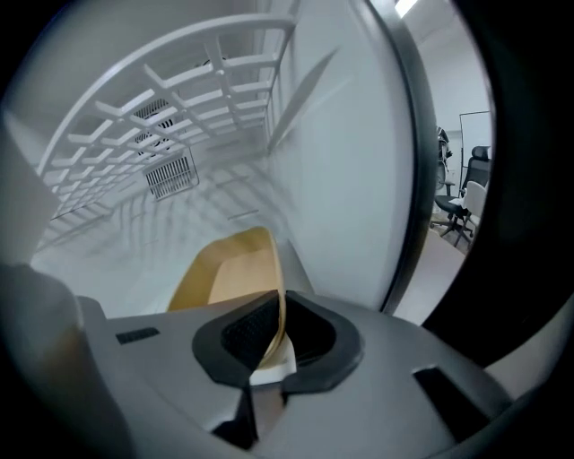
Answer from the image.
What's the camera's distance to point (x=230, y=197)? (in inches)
Point (x=230, y=197) sits about 8.6 in away.

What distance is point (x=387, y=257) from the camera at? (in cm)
About 4.1 cm.

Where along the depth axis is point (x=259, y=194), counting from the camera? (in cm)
22.6 cm.

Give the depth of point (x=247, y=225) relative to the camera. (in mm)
I'd estimate 240 mm.

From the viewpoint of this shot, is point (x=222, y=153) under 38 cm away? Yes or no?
Yes.

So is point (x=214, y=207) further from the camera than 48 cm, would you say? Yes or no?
No.

